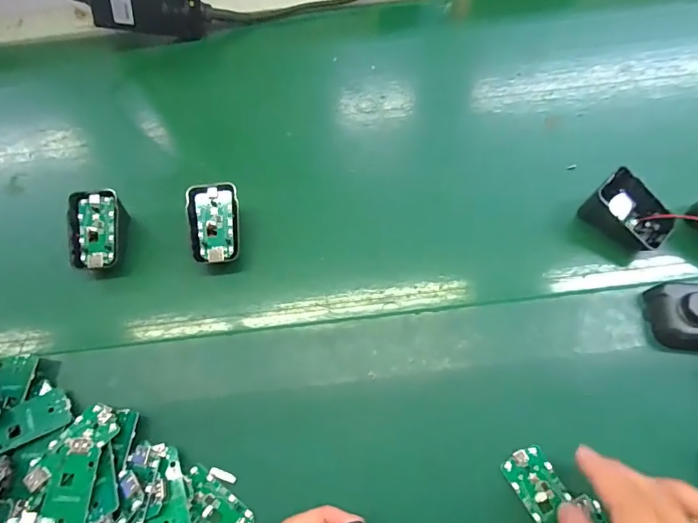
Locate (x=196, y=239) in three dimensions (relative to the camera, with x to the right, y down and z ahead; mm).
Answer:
(-134, -18, 367)

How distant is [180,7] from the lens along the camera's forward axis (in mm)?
479

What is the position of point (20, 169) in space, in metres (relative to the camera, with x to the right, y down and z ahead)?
(-0.343, -0.095, 0.435)

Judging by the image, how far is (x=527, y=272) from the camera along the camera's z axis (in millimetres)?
765

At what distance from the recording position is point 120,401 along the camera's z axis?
0.38 metres

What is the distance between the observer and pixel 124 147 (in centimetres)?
72.9

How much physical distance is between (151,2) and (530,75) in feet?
1.38

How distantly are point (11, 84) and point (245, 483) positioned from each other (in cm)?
59.9

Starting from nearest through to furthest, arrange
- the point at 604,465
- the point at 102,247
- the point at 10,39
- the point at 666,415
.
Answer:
the point at 604,465 → the point at 666,415 → the point at 102,247 → the point at 10,39

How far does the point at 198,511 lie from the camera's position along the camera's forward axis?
0.948 ft

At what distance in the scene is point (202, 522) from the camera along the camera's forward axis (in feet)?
0.94

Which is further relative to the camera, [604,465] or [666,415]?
[666,415]

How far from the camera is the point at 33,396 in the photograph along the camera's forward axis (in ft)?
1.02

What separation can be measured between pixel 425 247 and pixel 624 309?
16.85 inches

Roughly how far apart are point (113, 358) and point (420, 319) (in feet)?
0.89

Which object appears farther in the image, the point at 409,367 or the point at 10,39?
the point at 10,39

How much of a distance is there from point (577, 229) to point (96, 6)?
0.55m

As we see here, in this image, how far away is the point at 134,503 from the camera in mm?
270

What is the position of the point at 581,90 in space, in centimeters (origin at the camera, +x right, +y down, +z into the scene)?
(24.6, -18.1, 46.9)

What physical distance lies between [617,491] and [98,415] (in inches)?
13.37

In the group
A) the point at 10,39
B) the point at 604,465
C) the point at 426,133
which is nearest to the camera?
the point at 604,465

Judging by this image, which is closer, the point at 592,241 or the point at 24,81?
the point at 592,241

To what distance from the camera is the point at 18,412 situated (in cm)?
30.2
